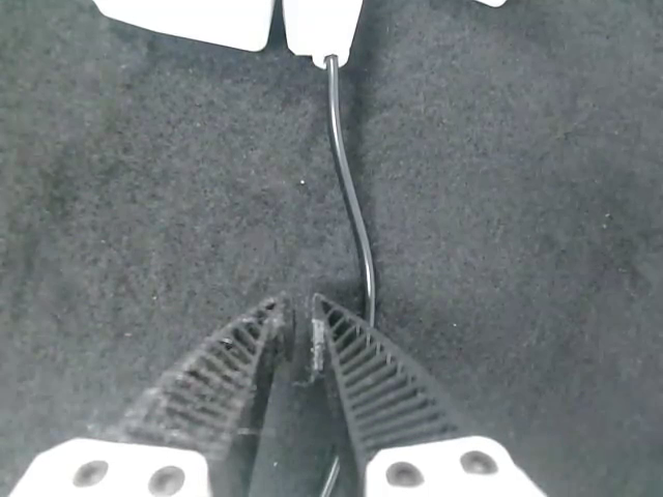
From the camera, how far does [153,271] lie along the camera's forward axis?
0.475 feet

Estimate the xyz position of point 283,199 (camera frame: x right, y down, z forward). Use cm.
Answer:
(-1.3, -1.3, 14.9)

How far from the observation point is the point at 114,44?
5.91 inches

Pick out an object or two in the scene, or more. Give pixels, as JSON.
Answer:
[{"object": "black cable", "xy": [351, 186]}]

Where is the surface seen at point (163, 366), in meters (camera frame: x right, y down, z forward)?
(-0.049, 0.038, 0.142)

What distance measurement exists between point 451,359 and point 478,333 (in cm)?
1.2

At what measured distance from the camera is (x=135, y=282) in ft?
0.473

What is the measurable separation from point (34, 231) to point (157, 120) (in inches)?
1.98

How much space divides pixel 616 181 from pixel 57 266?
18.1cm

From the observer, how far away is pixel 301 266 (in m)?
0.148

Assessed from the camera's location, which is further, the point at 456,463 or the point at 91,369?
the point at 91,369

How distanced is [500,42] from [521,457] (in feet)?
0.440

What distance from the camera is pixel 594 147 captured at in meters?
0.158

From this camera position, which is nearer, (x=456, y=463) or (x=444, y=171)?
(x=456, y=463)

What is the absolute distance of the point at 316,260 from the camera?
14.8 centimetres

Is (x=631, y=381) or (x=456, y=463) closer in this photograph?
(x=456, y=463)

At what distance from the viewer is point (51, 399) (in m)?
0.140

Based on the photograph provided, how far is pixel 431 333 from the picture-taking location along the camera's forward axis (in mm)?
149
